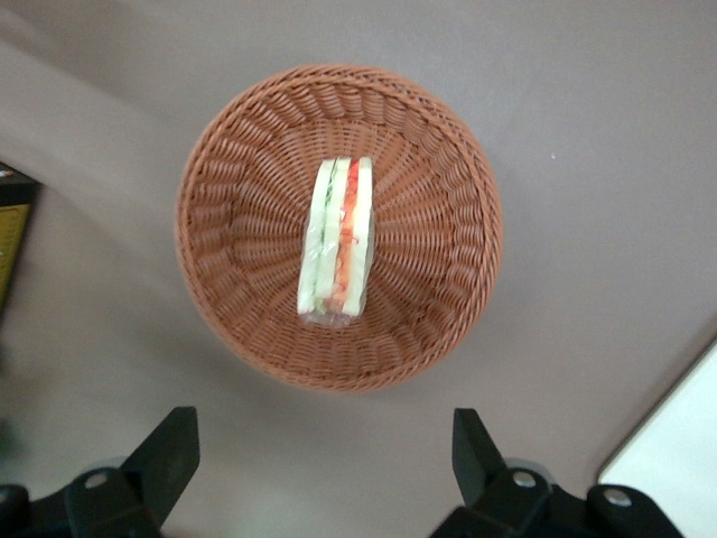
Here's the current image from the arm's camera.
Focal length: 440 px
* **depth excess of the point at x=490, y=321 over the point at x=160, y=516:** 32.9 cm
* **distance from camera to the point at x=128, y=204:** 44.9 cm
* **measured depth of the point at x=601, y=351:** 44.7 cm
